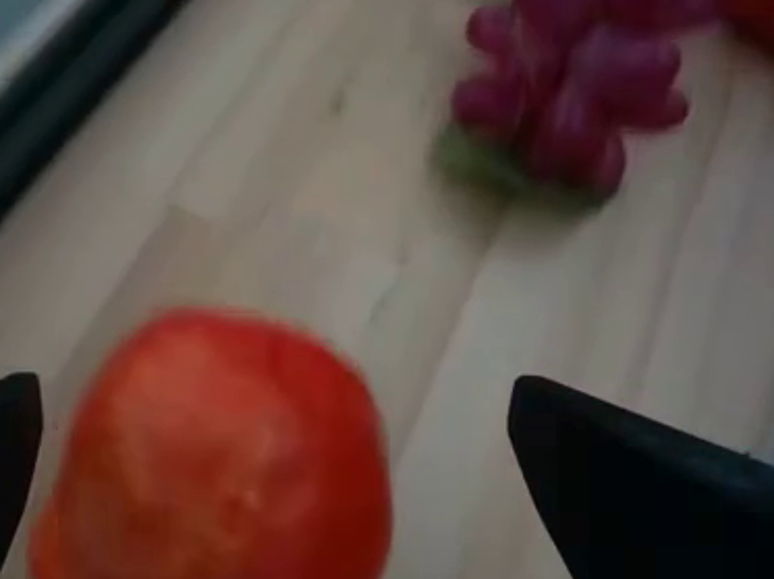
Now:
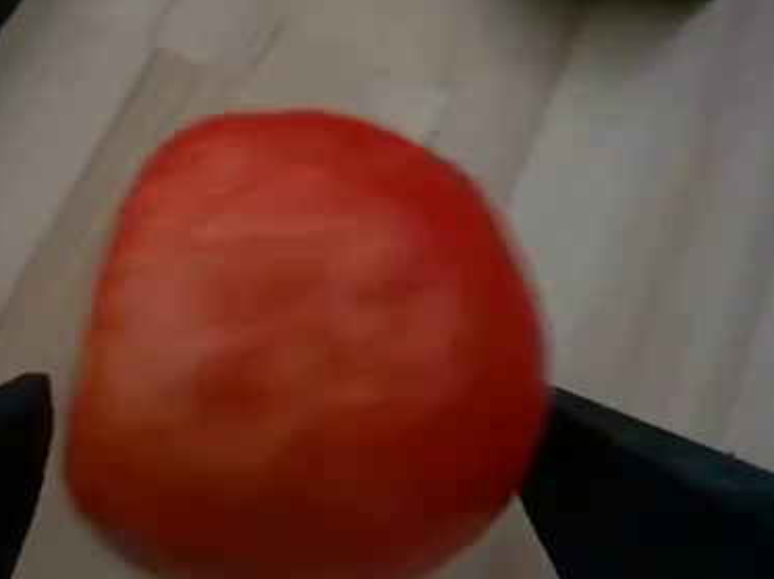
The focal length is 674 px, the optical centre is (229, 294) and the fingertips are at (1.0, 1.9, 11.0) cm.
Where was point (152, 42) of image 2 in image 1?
[168, 201]
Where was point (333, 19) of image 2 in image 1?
[313, 199]
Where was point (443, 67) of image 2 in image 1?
[396, 244]
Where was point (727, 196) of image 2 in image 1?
[604, 361]
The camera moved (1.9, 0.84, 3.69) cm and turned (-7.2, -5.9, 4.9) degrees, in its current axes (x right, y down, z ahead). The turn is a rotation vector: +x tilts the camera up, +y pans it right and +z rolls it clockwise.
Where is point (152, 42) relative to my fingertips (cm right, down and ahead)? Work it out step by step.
In image 1: (168, 201)
Lens distortion: small
With the camera's turn undone = (168, 201) rotated by (7.2, 5.9, -4.9) degrees = (225, 116)
Disparity in y = 116 - 42 = 74 px
Pixels from centre = 116 - 294 = -178 px
Depth = (focal length * move down - pixels from centre * move ahead) / disparity = (674 * 0.84 - (-178) * 3.69) / 74 = (566.16 - (-656.82)) / 74 = 1222.98 / 74 = 16.5 cm
Right of the camera = (x - centre x) * depth / focal length = (152 - 229) * 16.5 / 674 = -1.9 cm
Down from the camera = (y - centre y) * depth / focal length = (42 - 294) * 16.5 / 674 = -6.2 cm
From the fingertips = (right, down, depth) - fingertips = (-1.9, -6.2, 16.5) - (1.0, 1.9, 11.0) = (-2.9, -8.1, 5.5) cm
If I closed now, would that point be between the fingertips? no
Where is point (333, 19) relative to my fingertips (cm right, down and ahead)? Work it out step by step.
In image 1: (313, 199)
Lens distortion: small
With the camera's turn undone = (313, 199) rotated by (7.2, 5.9, -4.9) degrees = (375, 98)
Disparity in y = 98 - 19 = 79 px
Pixels from centre = 98 - 294 = -196 px
Depth = (focal length * move down - pixels from centre * move ahead) / disparity = (674 * 0.84 - (-196) * 3.69) / 79 = (566.16 - (-723.24)) / 79 = 1289.4 / 79 = 16.3 cm
Right of the camera = (x - centre x) * depth / focal length = (333 - 229) * 16.3 / 674 = 2.5 cm
Down from the camera = (y - centre y) * depth / focal length = (19 - 294) * 16.3 / 674 = -6.7 cm
From the fingertips = (right, down, depth) - fingertips = (2.5, -6.7, 16.3) - (1.0, 1.9, 11.0) = (1.5, -8.6, 5.3) cm
If I closed now, would that point be between the fingertips? no
